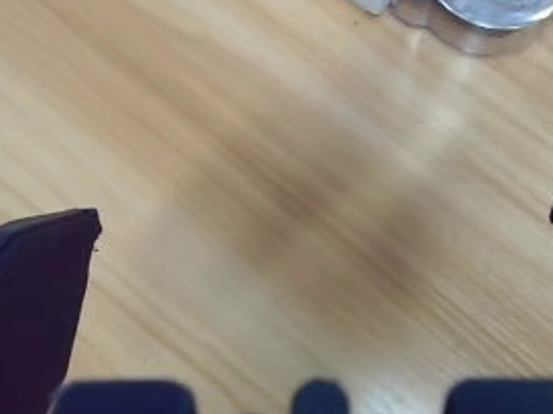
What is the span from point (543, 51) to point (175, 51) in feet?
0.576

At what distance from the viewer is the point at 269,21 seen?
0.300 metres

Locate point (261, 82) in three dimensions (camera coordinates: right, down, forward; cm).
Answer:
(-0.7, -5.9, 29.3)

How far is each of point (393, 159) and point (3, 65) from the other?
0.193 m

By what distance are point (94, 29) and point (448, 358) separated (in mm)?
228

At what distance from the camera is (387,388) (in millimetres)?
254

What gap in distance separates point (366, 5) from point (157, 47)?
10.2 cm

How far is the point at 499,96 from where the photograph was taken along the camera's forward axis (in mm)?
281

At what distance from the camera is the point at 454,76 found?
0.285 meters

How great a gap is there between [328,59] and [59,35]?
0.131 meters

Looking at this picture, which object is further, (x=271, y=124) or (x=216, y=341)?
(x=271, y=124)

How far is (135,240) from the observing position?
280mm

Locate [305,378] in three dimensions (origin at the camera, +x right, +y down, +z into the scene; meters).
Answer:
(0.013, 0.075, 0.259)

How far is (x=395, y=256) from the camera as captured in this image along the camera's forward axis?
26.8 centimetres

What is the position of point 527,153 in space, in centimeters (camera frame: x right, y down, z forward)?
(11.6, -2.5, 27.3)

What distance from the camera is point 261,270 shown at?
272mm

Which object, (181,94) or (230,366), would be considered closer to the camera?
(230,366)

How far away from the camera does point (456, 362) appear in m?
0.254

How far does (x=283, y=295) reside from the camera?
26.8cm

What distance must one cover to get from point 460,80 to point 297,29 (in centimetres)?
8.2

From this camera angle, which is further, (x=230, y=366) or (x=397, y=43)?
(x=397, y=43)
